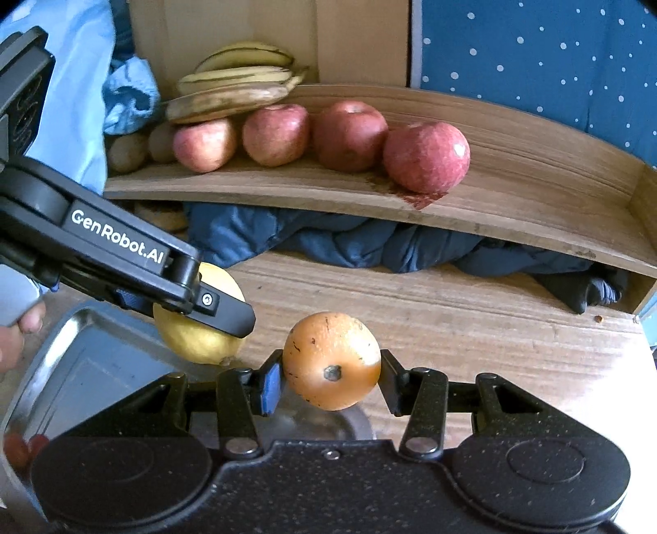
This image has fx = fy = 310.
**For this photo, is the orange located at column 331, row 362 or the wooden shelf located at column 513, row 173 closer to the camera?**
The orange.

